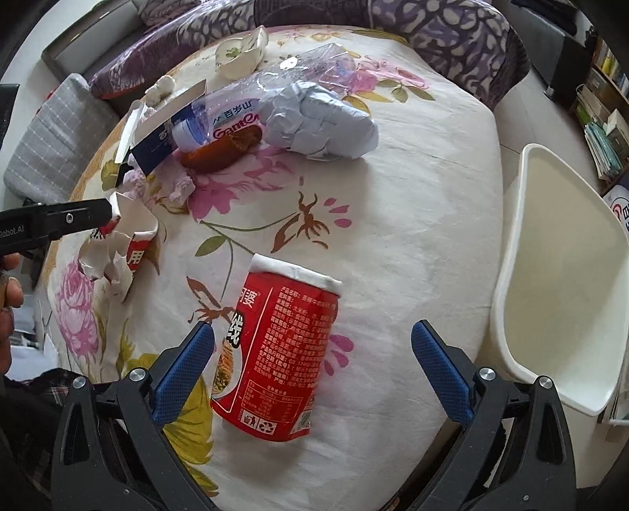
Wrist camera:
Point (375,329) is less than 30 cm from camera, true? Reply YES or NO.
YES.
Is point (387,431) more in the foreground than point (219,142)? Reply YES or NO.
YES.
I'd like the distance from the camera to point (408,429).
10.8 cm.
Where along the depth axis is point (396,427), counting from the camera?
11.0 cm.
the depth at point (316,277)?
10.9 cm.
